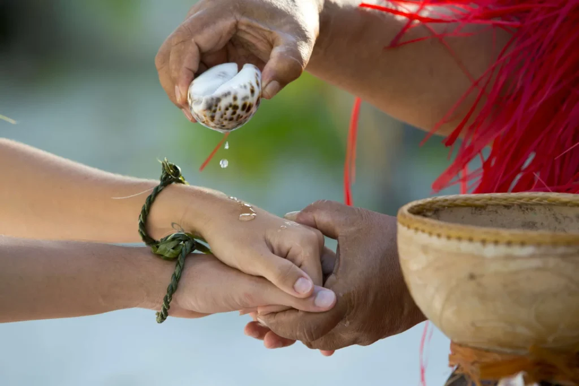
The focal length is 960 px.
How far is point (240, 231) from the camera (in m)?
0.751
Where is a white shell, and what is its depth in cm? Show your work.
Pixel: (225, 96)
Edges: (191, 114), (260, 77)
Size in pixels = √((260 − 191)² + (114 − 77)²) = 78 px
Actual size ≈ 5.8 cm
Distance from the camera = focal length × actual size ÷ size in pixels = 960 × 5.8 ÷ 78 = 71.4 cm
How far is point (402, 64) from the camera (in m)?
0.935
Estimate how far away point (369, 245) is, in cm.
72.9
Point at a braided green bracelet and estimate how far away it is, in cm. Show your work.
Pixel: (170, 241)
Edges: (164, 159), (165, 319)
Size in pixels = √((165 − 164)² + (319 − 159)²) = 160 px
Actual size ≈ 12.8 cm
Distance from the camera = focal length × actual size ÷ size in pixels = 960 × 12.8 ÷ 160 = 76.8 cm
